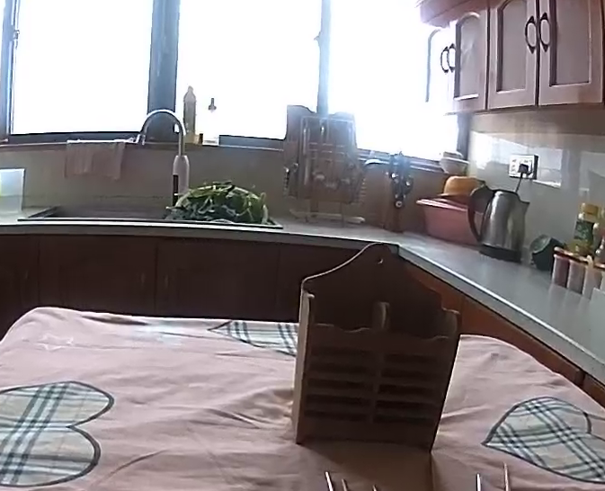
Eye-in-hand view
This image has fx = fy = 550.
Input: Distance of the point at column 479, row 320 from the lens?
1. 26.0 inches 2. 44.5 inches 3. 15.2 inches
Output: 2.
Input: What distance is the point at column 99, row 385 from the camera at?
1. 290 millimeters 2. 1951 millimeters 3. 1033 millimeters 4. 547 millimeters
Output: 4.
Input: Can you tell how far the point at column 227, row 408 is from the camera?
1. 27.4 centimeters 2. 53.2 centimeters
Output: 2.
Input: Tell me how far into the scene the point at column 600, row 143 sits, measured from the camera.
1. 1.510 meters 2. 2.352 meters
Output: 1.
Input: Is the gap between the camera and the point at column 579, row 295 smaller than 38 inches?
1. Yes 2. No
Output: 2.
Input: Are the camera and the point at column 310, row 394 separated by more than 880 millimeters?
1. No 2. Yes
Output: 1.
